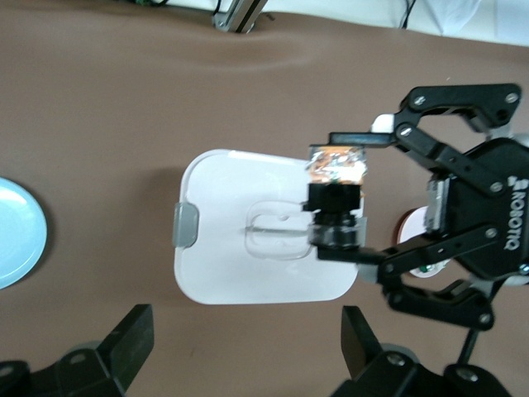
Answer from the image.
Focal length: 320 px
Gripper frame: the held switch seen at 337,165's up/down offset from the tool axis in centimetres?
Answer:
up 8.2 centimetres
Does the held switch seen at 337,165 lie on the left-hand or right-hand side of the gripper?
Answer:
right
gripper has to go left to reach the box seen at 240,248? Write 1 for yes and 0 for no.
Answer:
1
How much more forward travel do the fingers need to be level with the held switch seen at 337,165 in centimetres?
Answer:
6.3 centimetres
Along the direction of approach, how far does the box seen at 240,248 lie ahead of the tips in centimetres?
Answer:
33.5 centimetres
